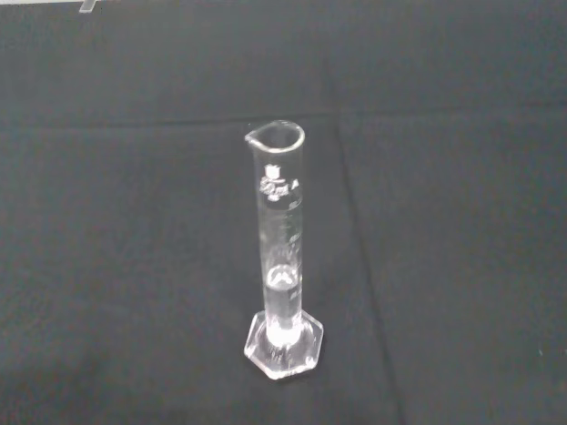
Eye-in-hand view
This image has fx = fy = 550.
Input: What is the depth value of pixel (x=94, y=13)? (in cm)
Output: Approx. 84.6 cm.
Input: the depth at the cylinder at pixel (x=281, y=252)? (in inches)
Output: Approx. 13.6 in.
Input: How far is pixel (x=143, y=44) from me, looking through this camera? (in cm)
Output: Approx. 77.6 cm.
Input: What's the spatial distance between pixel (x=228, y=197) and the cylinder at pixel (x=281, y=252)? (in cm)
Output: Approx. 21.4 cm.
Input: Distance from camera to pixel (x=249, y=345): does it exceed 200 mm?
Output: Yes.
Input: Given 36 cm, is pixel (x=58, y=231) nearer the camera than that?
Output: No.
